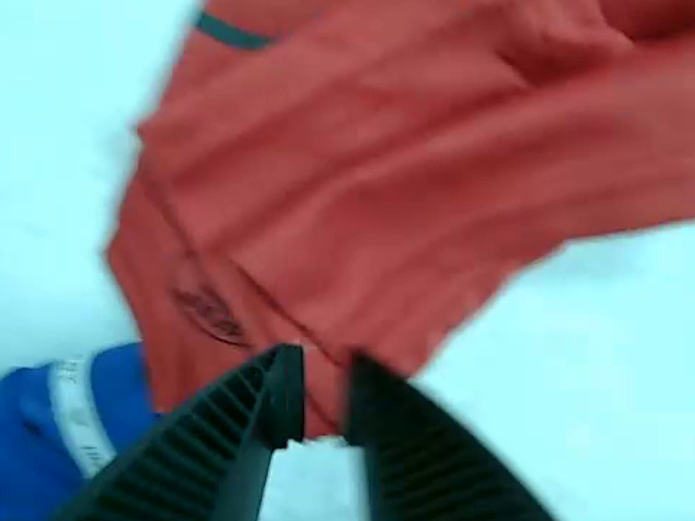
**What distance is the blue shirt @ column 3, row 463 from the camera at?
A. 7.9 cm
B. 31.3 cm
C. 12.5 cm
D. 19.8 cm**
D

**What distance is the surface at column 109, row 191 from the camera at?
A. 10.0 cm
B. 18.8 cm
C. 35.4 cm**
B

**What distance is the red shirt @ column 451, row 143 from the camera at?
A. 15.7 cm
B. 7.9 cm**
A

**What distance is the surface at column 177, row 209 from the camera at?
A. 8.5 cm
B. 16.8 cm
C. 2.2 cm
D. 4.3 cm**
B

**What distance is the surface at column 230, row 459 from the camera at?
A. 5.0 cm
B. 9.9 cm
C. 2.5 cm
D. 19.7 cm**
B

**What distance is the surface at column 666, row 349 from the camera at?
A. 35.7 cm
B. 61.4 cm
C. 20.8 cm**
C

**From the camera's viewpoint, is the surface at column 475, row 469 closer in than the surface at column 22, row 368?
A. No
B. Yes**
B

